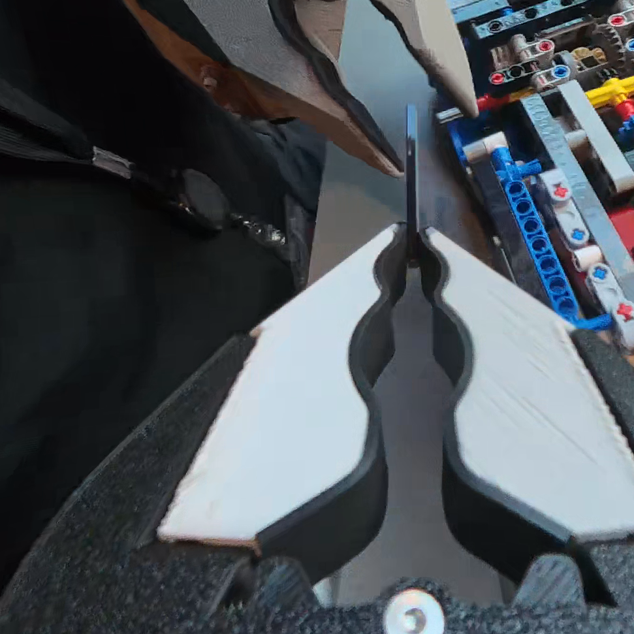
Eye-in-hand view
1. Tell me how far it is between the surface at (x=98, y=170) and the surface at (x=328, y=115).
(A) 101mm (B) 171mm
A
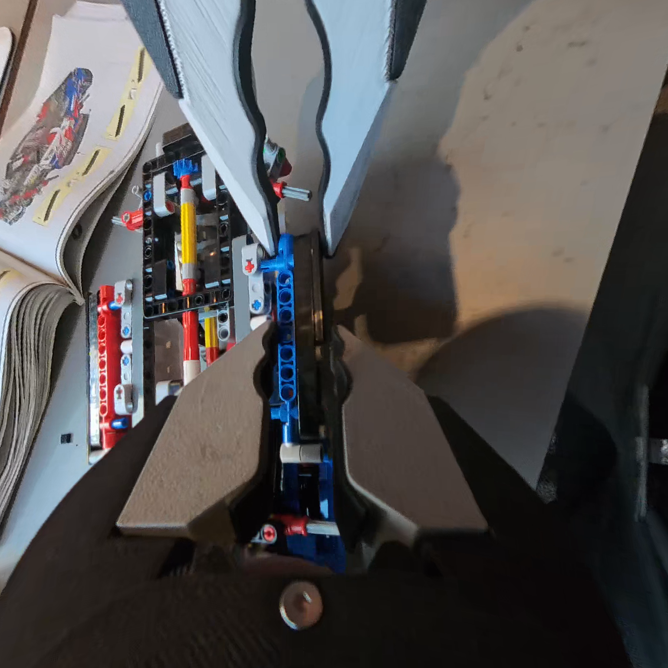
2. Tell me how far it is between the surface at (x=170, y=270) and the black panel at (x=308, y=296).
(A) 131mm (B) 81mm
B
